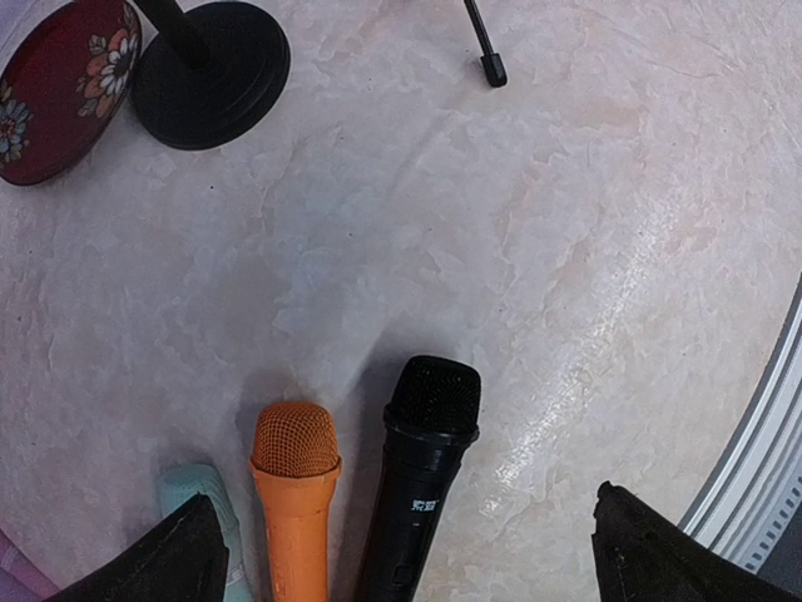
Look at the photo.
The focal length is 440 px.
Input: If objects are stored in an array ordered by image column, with index 0 at the left, which gets the last index: the orange microphone at pixel column 296, row 460 or the black microphone at pixel column 432, row 410?
Output: The black microphone
Input: Were the orange microphone at pixel column 296, row 460 swapped with the black microphone at pixel column 432, row 410, would the orange microphone at pixel column 296, row 460 move toward the left side of the frame?
Output: No
